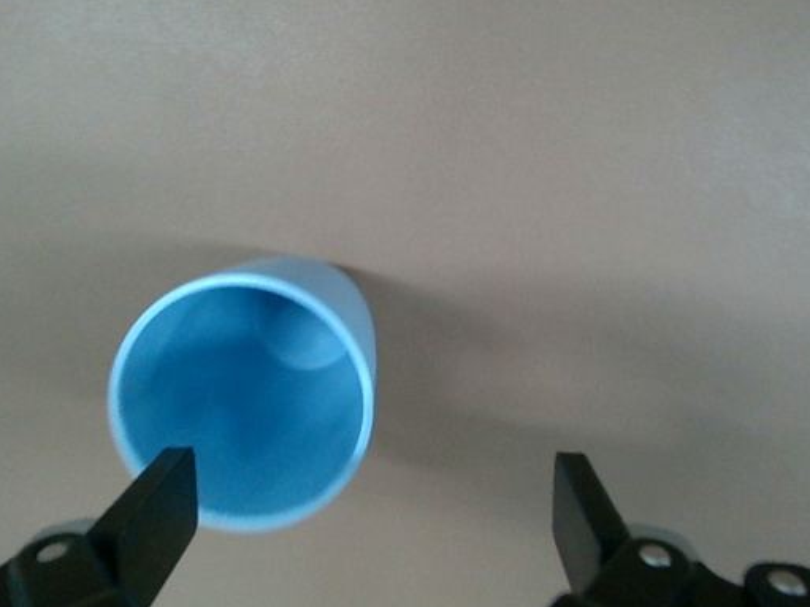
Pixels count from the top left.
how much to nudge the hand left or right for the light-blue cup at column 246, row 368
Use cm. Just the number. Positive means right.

-6.4

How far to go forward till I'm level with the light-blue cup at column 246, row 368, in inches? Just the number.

4.0

